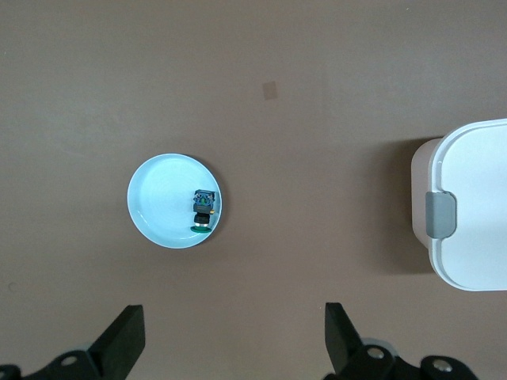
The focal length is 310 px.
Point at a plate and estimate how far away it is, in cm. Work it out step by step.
Position in the image: (164, 184)
Edges: (174, 153), (174, 248)
Size in the image = 248 - 153 = 95 px
True size ~ 18.3 cm
Depth = focal length * true size / size in the image = 310 * 18.3 / 95 = 59.7 cm
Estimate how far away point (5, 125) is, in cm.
60.1
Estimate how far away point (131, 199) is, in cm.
59.1
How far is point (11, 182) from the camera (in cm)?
62.0
